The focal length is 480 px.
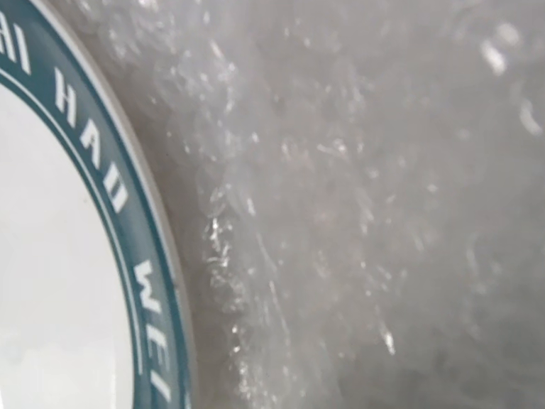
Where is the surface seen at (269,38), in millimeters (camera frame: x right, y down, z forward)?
(-1, -30, 95)

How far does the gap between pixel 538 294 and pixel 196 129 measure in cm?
7.2

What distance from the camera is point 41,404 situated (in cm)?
13.9

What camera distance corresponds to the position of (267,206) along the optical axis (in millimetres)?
99

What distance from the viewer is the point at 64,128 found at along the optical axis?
0.114m

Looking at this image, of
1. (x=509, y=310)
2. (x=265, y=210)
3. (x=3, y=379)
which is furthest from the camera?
(x=3, y=379)

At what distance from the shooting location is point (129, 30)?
0.108m

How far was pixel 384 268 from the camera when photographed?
8.8 cm

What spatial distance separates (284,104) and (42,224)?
0.075 meters

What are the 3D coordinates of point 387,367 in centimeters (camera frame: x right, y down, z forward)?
(2.2, 3.0, 9.0)

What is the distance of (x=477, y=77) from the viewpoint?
78mm

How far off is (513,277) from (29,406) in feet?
0.456

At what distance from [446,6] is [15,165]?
0.109m

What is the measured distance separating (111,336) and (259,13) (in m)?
0.080

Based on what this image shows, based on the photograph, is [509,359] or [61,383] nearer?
[509,359]

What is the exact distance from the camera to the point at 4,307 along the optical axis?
0.462ft

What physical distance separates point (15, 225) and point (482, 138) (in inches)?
4.70

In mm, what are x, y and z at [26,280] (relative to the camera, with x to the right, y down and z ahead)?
(-69, 20, 134)

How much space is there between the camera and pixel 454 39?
0.079 m

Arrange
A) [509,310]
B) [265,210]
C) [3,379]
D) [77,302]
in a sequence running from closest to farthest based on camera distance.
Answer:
1. [509,310]
2. [265,210]
3. [77,302]
4. [3,379]

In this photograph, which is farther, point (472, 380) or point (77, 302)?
point (77, 302)

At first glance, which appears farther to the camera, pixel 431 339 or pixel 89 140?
pixel 89 140

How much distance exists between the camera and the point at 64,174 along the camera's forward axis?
0.389 feet
